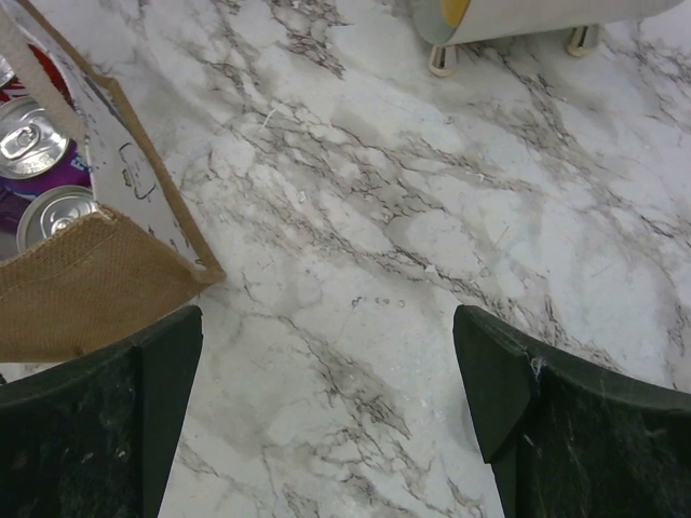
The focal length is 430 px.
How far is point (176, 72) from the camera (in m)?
0.386
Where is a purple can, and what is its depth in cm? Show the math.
Position in the image: (39, 159)
Endpoints: (28, 97), (47, 189)
Size in the image = sqrt((47 - 28)^2 + (189 - 97)^2) = 94 px
Actual size ≈ 5.8 cm
Depth = focal length * actual size / size in the image = 430 * 5.8 / 94 = 26.5 cm
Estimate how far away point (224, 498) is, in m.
0.313
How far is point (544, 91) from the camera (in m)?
0.374
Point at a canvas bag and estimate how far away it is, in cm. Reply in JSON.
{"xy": [131, 261], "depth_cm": 23.9}
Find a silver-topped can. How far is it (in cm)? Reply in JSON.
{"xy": [61, 205], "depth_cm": 23.9}
